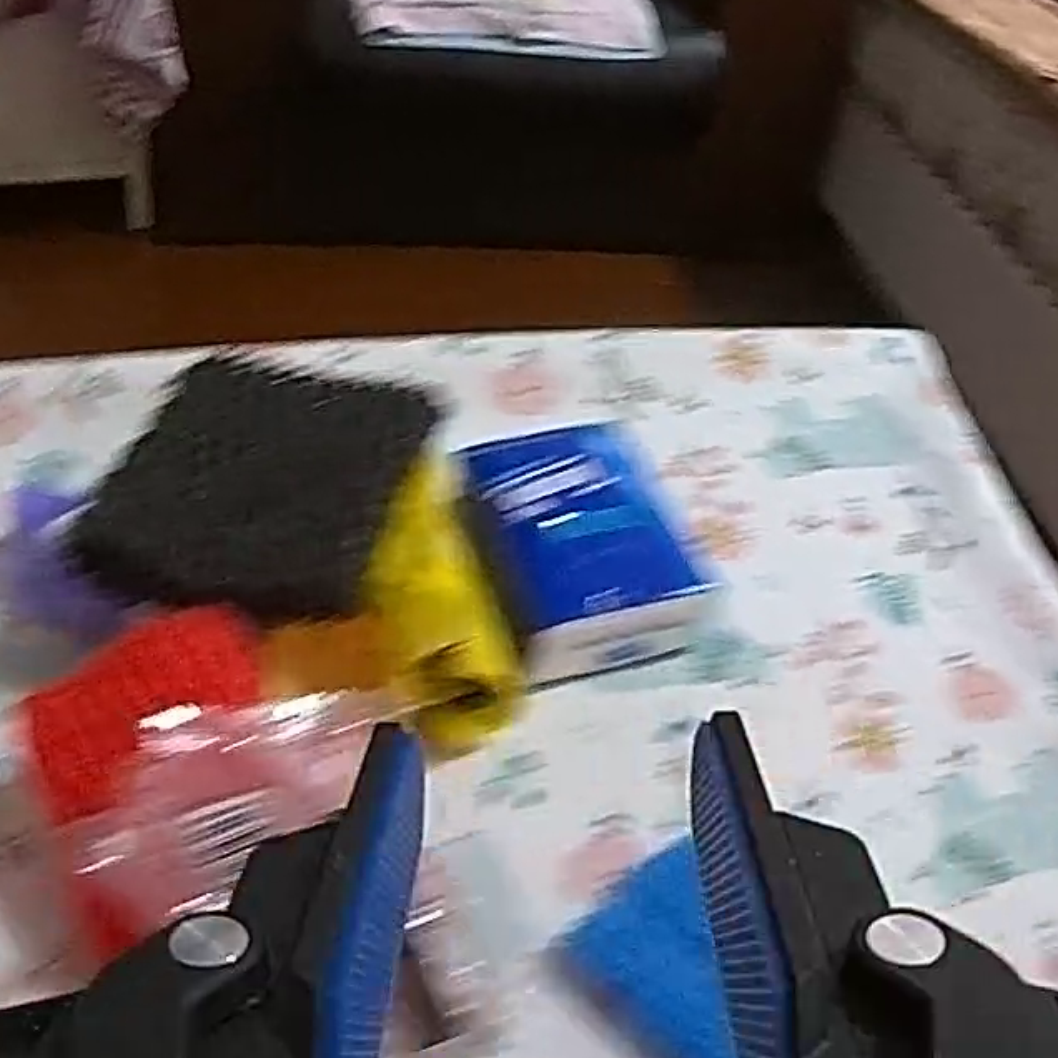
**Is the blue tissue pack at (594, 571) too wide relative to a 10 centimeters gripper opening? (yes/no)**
no

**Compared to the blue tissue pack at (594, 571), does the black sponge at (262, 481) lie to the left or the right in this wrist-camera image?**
left

